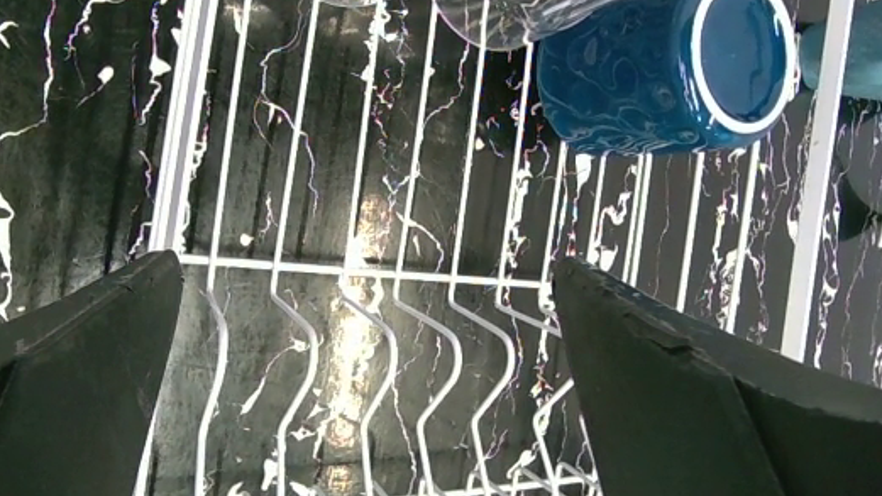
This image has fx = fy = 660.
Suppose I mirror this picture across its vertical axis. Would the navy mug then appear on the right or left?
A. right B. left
B
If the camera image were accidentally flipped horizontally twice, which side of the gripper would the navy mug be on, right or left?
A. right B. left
A
